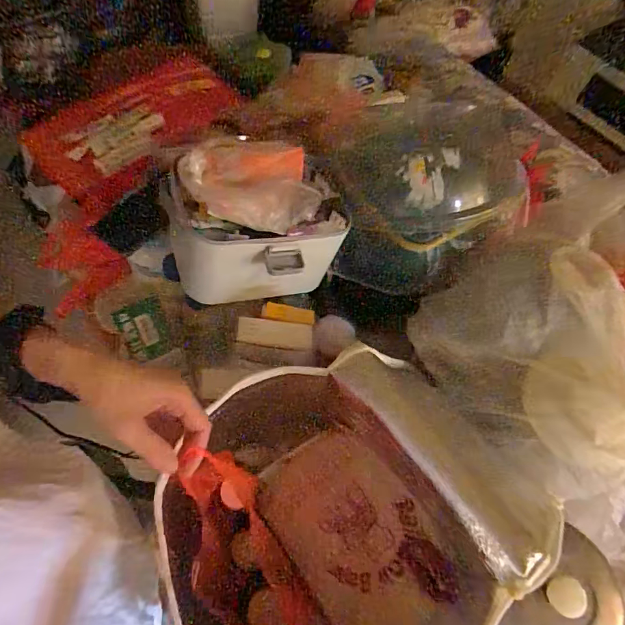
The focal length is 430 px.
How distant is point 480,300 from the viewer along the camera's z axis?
56.3 cm

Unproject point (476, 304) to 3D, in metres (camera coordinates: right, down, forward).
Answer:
(0.204, -0.009, 0.563)

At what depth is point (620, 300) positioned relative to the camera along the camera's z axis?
53.2 centimetres

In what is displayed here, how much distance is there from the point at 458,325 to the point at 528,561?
0.917ft

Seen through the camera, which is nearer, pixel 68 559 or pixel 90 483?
pixel 68 559

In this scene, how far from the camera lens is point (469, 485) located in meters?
0.480

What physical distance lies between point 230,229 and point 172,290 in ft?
0.438

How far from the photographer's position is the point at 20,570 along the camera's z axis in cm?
25.3

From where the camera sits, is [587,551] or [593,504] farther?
[593,504]

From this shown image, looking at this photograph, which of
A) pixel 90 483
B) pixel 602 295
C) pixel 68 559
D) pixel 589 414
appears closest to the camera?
pixel 68 559

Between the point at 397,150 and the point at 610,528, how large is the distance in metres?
0.541

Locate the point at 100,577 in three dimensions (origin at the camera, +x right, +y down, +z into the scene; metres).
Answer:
(-0.191, 0.237, 0.356)

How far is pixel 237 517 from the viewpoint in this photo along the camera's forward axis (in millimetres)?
483

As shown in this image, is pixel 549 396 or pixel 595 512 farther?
pixel 595 512

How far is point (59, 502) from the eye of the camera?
314 millimetres

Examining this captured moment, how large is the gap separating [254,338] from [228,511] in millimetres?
220

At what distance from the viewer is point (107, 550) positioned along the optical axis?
37.3 centimetres

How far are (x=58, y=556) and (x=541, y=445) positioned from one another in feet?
1.538

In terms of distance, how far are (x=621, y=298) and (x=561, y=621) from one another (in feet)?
1.189

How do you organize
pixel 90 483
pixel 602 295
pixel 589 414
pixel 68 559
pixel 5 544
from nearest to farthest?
pixel 5 544 → pixel 68 559 → pixel 90 483 → pixel 589 414 → pixel 602 295

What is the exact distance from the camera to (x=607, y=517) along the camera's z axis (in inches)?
22.25

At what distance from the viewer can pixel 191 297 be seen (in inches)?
22.12

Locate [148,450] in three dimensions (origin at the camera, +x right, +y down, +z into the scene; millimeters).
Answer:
(-131, 109, 323)
